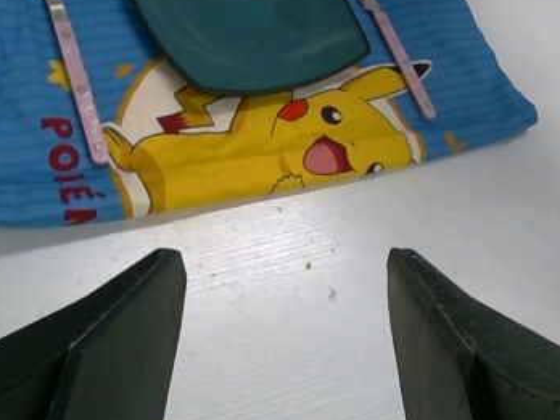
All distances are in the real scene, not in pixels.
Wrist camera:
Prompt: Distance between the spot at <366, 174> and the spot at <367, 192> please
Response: Approximately 1.6 cm.

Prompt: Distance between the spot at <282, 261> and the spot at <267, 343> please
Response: Approximately 6.0 cm.

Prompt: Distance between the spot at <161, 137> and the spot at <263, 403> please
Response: Approximately 19.7 cm.

